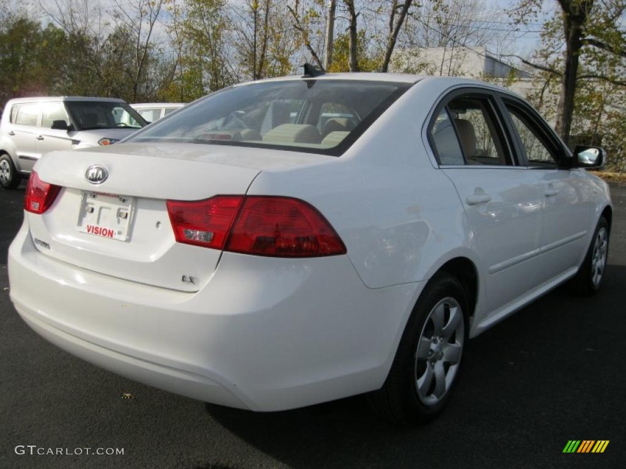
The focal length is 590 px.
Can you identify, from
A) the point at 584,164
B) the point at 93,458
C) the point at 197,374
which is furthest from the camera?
the point at 584,164

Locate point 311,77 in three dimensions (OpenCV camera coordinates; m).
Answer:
(-0.01, -0.88, 3.31)

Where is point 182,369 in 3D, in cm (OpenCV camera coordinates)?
(-46, 48, 207)

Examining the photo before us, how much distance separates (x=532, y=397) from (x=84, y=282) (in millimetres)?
2291

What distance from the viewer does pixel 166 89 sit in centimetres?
2555

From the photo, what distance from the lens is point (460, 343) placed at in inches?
116

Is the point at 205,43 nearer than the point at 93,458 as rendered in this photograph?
No

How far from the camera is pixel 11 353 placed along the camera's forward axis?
3.48m

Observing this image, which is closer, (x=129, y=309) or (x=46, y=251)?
(x=129, y=309)

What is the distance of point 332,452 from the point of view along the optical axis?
252 centimetres

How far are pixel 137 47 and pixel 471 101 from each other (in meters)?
23.7

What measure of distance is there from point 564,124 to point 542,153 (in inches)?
617

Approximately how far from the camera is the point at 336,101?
119 inches

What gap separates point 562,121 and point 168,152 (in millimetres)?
18776

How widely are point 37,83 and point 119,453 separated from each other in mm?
32390

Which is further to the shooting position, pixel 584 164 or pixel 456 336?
pixel 584 164

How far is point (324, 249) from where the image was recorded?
2.09 meters

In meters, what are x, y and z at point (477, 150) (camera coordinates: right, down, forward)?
(0.97, -0.50, 3.49)

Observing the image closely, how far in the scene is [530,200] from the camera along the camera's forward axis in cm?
348

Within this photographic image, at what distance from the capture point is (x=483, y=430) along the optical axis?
274cm

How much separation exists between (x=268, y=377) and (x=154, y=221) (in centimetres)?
71

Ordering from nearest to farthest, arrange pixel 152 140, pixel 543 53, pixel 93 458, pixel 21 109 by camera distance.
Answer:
1. pixel 93 458
2. pixel 152 140
3. pixel 21 109
4. pixel 543 53

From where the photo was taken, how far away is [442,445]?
2.61m
